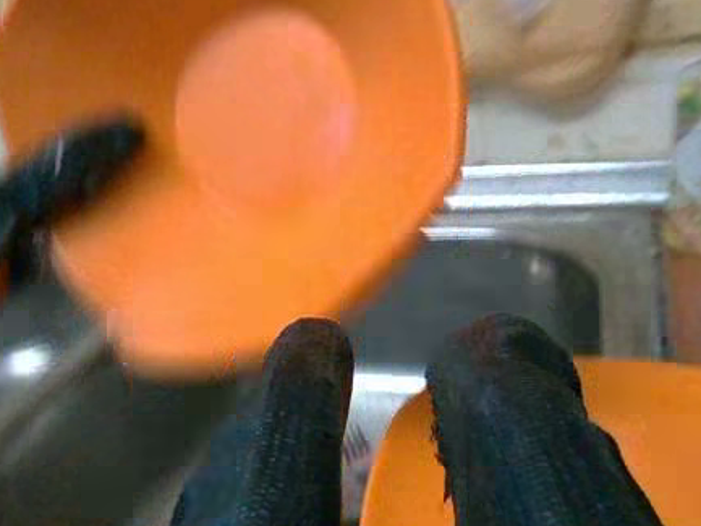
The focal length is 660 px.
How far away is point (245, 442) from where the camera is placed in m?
0.068

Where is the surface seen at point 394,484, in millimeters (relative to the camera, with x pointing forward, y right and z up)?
(256, 17, -88)

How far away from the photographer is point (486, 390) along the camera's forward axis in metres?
0.076

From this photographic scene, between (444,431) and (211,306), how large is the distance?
19.7 cm

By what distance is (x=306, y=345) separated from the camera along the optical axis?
9.1 centimetres

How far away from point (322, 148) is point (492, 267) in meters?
0.265

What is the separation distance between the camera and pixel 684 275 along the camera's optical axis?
0.421 m

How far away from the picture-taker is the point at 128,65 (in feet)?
1.005

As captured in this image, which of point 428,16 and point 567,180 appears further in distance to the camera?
point 567,180

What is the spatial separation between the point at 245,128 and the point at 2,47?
4.31 inches

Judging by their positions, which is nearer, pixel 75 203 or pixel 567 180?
pixel 75 203

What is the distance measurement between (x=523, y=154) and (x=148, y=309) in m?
0.392

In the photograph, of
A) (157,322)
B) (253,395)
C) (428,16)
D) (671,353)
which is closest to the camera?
(253,395)

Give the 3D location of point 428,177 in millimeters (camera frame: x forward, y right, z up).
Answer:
(217, 26, 28)

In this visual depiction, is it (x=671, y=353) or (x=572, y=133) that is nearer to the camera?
(x=671, y=353)

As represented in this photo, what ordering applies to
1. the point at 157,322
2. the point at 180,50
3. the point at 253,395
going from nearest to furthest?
the point at 253,395, the point at 157,322, the point at 180,50

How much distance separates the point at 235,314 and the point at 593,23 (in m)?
0.383

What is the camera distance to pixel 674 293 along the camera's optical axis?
0.404 meters

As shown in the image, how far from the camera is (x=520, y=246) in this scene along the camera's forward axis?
1.616ft

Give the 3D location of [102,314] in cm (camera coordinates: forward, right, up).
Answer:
(27.7, -10.6, -2.2)

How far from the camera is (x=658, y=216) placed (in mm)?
494

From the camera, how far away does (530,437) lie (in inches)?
2.63

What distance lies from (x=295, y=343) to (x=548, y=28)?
19.01 inches
